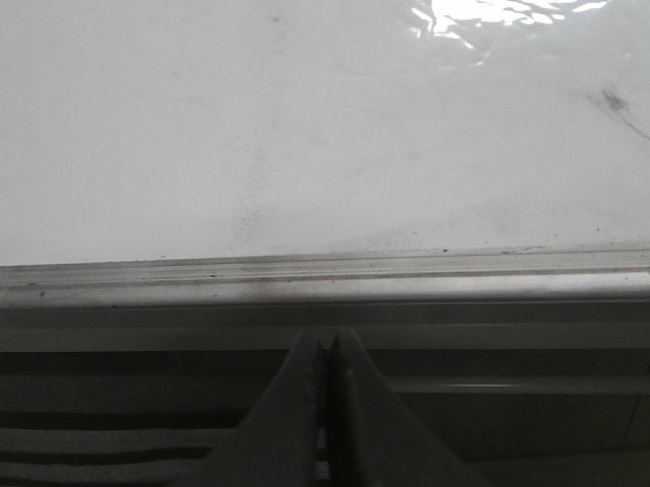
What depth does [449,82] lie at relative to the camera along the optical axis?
211mm

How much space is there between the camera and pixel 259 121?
0.223 m

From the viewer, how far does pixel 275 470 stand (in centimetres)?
6.2

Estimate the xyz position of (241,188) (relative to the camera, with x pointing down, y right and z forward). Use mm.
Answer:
(-16, -37, 222)

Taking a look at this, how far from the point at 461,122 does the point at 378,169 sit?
0.129 feet

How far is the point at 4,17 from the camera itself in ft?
0.814

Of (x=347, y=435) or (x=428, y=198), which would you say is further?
(x=428, y=198)

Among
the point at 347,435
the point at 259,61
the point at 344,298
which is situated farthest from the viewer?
the point at 259,61

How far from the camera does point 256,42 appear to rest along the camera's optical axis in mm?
227

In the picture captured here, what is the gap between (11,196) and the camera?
0.785ft

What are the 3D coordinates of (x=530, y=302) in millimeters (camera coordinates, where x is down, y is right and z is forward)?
(31, 79, 195)

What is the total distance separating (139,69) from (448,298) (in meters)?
0.173

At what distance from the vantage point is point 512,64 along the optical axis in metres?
0.207

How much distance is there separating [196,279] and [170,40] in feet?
0.366

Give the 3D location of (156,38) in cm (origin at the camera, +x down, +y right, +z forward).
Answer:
(-8.6, -7.8, 23.5)

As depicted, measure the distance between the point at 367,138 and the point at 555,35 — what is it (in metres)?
0.086

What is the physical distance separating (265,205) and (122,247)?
0.069 m

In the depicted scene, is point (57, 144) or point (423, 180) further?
point (57, 144)

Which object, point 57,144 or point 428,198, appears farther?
point 57,144

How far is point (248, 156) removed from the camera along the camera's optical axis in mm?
223

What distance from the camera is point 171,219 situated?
0.226 m

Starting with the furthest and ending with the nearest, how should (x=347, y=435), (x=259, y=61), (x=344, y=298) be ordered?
(x=259, y=61) > (x=344, y=298) > (x=347, y=435)
